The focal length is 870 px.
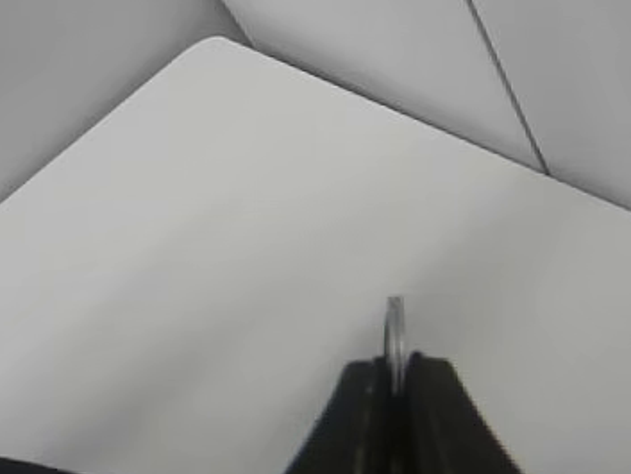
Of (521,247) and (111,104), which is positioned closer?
(521,247)

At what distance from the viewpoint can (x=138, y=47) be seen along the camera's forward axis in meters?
0.73

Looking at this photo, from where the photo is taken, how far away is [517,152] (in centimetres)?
43.0

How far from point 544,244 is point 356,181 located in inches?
5.43

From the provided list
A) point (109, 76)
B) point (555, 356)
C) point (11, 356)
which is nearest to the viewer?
point (555, 356)

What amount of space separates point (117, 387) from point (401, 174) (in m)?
0.19

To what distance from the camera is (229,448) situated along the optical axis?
40.7 centimetres

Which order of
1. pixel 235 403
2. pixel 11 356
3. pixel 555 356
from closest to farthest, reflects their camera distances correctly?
pixel 555 356 < pixel 235 403 < pixel 11 356

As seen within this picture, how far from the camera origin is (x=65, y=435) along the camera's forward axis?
47.6cm

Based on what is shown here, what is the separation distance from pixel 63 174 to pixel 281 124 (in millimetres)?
216

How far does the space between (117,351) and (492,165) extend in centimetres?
23.2

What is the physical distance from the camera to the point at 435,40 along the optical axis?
418 mm

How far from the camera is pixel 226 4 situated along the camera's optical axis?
73.0cm

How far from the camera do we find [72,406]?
1.609ft

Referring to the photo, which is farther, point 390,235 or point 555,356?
point 390,235

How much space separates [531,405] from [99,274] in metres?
0.33

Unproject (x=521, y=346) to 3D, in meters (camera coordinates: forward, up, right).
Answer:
(0.354, -0.045, 0.084)

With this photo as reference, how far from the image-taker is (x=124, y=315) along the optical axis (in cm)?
52.4

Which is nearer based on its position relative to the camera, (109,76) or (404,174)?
(404,174)

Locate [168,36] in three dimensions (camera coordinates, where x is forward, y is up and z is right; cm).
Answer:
(74.1, 16.5, -12.0)

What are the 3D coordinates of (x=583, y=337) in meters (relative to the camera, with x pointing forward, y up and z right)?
(0.341, -0.040, 0.106)

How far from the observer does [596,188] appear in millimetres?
387

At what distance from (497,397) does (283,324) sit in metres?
0.14
